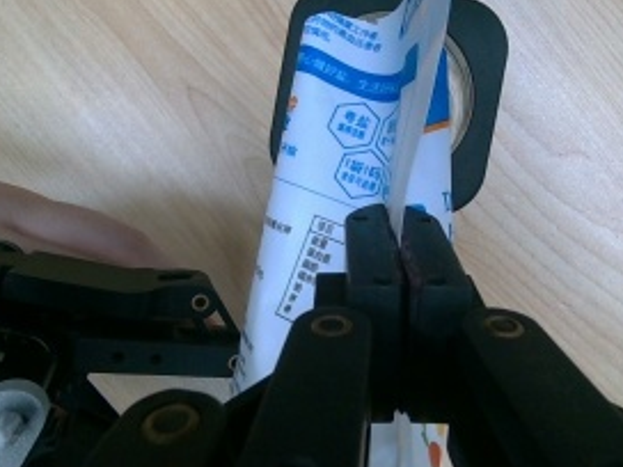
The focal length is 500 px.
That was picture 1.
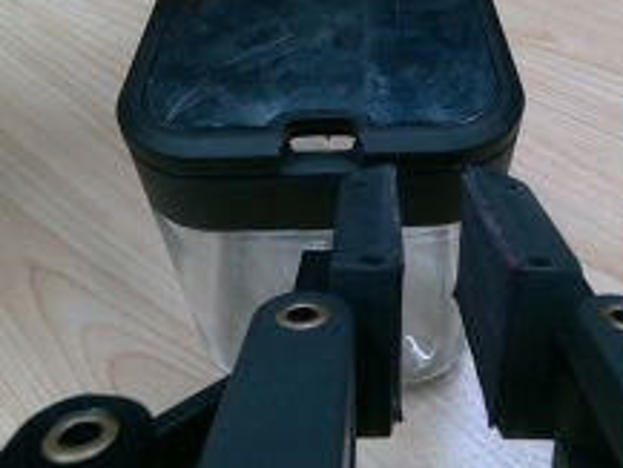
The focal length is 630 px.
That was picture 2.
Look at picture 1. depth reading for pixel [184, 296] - 14.4 cm.
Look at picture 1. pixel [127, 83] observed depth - 25.4 cm.
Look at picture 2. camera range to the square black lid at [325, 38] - 11.9 cm.
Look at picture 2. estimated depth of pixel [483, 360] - 8.3 cm.
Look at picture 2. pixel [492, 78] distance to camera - 9.8 cm.
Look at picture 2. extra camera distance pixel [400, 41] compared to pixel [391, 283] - 4.7 cm.
